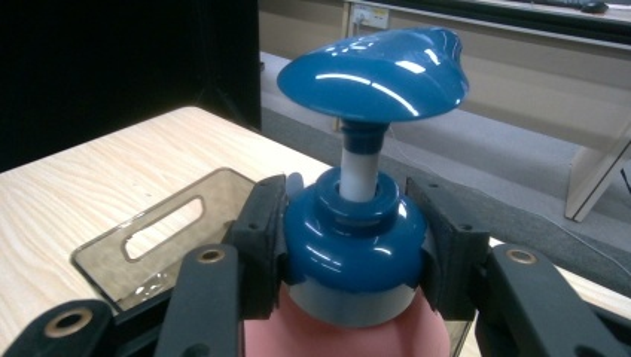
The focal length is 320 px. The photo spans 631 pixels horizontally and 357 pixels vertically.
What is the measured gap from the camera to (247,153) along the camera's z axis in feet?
1.610

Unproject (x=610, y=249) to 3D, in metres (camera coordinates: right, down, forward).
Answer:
(1.234, 0.289, 1.334)

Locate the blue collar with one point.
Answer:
[350,249]

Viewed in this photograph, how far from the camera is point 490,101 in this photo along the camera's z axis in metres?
1.438

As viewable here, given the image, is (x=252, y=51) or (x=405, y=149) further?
(x=405, y=149)

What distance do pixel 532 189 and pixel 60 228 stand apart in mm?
1883

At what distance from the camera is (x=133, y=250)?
0.339 metres

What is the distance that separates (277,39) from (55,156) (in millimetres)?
1635

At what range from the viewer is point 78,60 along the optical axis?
36.04 inches

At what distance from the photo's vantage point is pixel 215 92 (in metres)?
1.439

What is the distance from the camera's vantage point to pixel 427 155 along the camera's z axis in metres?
1.832

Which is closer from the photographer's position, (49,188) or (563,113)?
(49,188)

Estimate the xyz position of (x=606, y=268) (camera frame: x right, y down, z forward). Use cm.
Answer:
(115.2, 35.0, 126.4)

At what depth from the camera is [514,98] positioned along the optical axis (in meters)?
1.375

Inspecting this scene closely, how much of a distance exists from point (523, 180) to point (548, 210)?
23.0 centimetres

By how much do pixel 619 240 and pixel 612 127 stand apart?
0.514m

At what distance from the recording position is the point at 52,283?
30.4 centimetres

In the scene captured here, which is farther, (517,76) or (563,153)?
(563,153)
